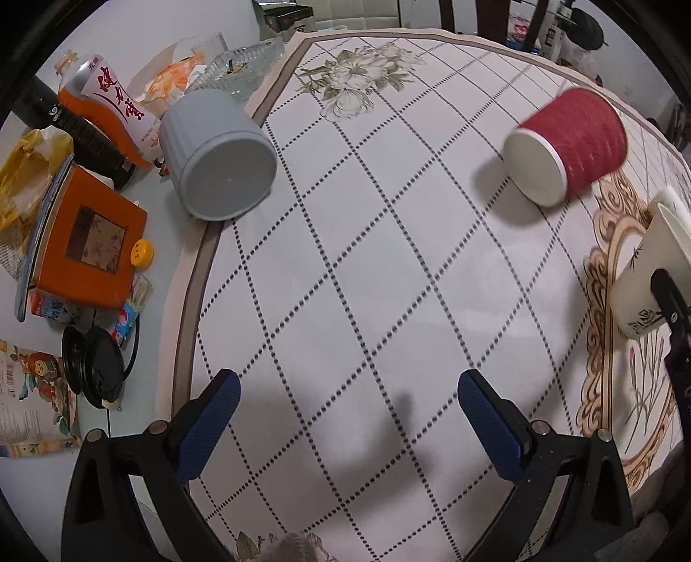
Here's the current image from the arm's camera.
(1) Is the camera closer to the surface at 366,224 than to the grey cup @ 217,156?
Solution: nope
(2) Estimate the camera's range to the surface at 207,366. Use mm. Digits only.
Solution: 176
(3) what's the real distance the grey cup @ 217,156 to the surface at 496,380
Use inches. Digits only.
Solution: 9.0
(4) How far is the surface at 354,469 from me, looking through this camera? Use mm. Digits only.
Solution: 145
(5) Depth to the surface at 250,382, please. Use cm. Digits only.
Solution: 16.8
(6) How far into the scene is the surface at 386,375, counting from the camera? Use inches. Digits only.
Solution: 6.2
